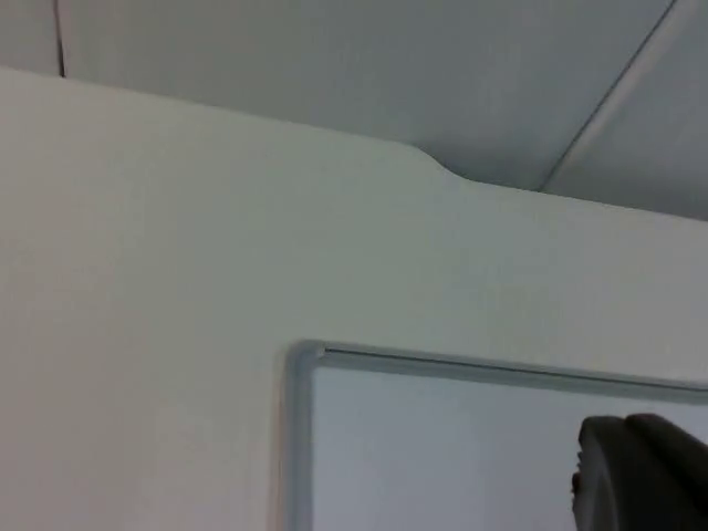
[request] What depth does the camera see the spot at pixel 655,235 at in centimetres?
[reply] 57.8
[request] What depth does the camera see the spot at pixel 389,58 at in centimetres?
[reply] 49.3
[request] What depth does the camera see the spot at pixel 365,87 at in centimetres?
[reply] 51.5
